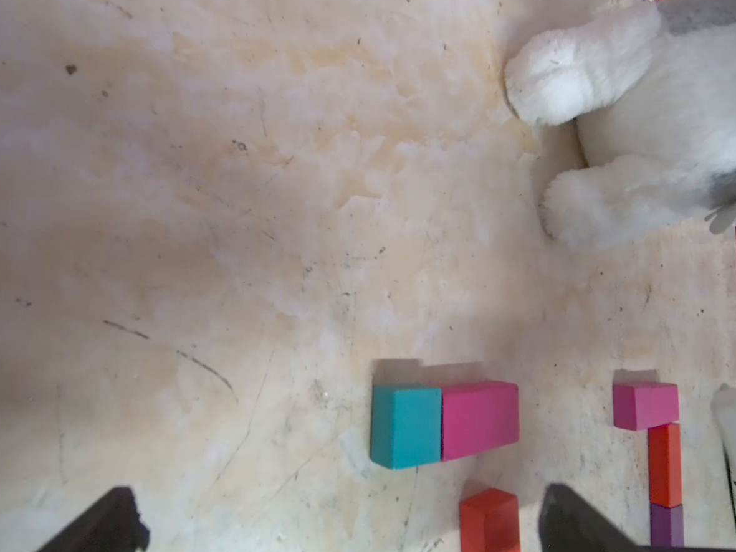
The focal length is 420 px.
Looking at the picture, what's the actual width of the teal block @ (x=406, y=405)?
(A) 0.009 metres
(B) 0.032 metres
(C) 0.005 metres
(D) 0.017 metres
(B)

Tell me which of the red block @ (x=489, y=528) and the teal block @ (x=406, y=405) sits nearer to the lens.
(A) the teal block
(B) the red block
(A)

How far is the purple bar @ (x=664, y=517) from where the picture was taken?
(A) 0.473 metres
(B) 0.331 metres
(B)

